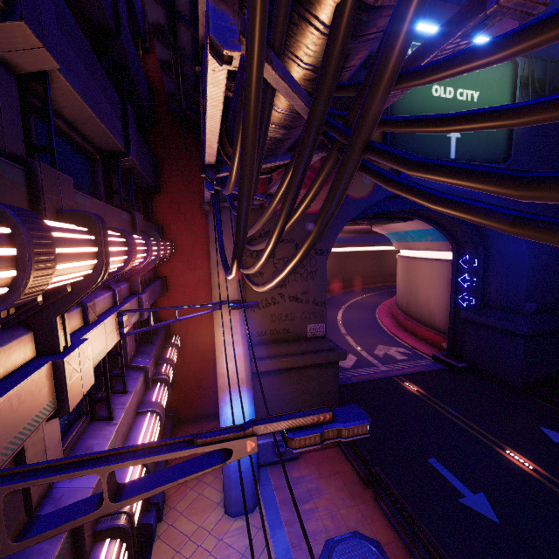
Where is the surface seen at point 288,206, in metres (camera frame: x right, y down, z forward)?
(0.12, -0.98, 3.74)

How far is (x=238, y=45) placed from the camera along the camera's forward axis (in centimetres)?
188

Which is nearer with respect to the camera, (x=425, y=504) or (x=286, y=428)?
(x=286, y=428)

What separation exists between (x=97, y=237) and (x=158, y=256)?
5113 mm

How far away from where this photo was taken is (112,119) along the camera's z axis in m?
6.69

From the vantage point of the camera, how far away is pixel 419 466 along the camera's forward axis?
1167cm

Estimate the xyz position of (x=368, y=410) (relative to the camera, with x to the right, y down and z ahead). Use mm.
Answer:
(4983, 7340, 15711)

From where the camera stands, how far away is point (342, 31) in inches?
85.6

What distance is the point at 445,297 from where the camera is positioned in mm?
23688

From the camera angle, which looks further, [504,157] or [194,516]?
[504,157]

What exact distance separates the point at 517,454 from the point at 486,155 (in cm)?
1429

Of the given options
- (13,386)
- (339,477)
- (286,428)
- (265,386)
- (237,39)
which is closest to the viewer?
(237,39)

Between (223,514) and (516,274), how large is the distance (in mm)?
20436

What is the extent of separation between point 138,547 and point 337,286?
50.1 m

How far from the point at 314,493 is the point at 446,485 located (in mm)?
5164

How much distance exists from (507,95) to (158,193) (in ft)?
60.2

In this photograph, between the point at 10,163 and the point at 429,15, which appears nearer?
the point at 10,163

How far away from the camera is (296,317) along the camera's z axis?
530 inches

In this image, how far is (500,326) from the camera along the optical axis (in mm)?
17984

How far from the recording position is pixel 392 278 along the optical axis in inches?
2530

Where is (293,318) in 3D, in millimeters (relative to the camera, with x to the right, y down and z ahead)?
(692, 1866, 13422)

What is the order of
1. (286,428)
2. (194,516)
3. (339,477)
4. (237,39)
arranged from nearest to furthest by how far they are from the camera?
(237,39) → (286,428) → (194,516) → (339,477)

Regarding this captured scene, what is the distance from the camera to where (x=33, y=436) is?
3.81m
